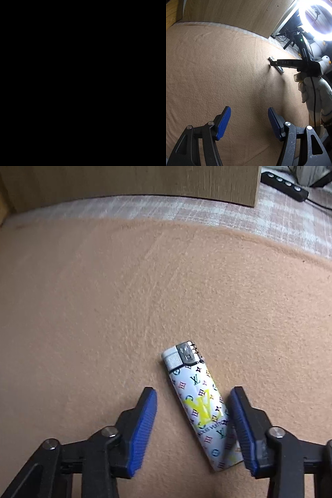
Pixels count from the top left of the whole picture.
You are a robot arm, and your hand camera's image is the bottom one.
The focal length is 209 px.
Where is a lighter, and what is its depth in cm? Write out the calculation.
Location: (202, 406)
Edges: (186, 414), (221, 397)
Apparent size = √((221 − 186)² + (414 − 397)²) = 39 px
Physical size ≈ 2.3 cm
Distance from the camera = focal length × physical size / apparent size = 209 × 2.3 / 39 = 12.3 cm
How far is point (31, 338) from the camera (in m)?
0.166
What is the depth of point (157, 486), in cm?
11.2
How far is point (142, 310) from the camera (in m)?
0.157
